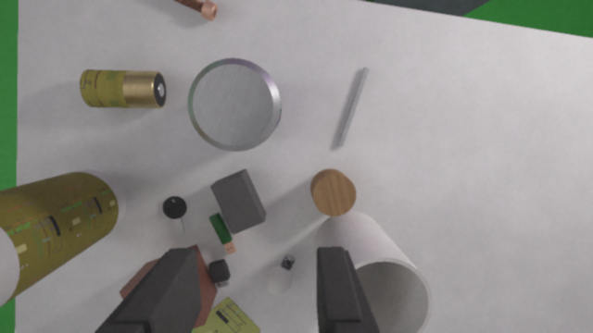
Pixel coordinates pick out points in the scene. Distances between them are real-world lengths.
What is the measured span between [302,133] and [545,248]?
29.0 centimetres

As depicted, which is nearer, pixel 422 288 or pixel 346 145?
pixel 422 288

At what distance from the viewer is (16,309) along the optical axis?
0.334 m

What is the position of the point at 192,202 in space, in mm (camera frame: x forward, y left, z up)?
(325, 105, -36)

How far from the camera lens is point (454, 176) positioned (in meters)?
0.332

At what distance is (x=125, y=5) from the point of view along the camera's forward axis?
0.294 m

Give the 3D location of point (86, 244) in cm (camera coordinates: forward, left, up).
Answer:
(26.6, 17.3, -6.4)

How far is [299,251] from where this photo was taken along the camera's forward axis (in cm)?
33.7

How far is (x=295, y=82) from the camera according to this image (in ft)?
1.021

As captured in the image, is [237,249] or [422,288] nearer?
[422,288]

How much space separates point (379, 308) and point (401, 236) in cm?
8.7

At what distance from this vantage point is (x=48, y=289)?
332 mm

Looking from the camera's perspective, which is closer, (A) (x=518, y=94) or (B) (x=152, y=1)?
(B) (x=152, y=1)

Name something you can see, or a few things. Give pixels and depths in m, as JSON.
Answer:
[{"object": "block", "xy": [239, 201], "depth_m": 0.296}, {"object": "can", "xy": [233, 104], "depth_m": 0.181}, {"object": "plug", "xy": [222, 232], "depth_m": 0.320}, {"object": "cylinder", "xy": [333, 192], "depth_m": 0.296}, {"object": "mug", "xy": [381, 280], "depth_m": 0.311}, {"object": "key", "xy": [175, 212], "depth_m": 0.322}]

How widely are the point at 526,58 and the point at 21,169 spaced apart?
50.4cm

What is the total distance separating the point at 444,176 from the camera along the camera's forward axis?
33.1 cm

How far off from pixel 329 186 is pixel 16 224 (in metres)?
0.224

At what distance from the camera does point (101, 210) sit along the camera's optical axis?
0.279 metres
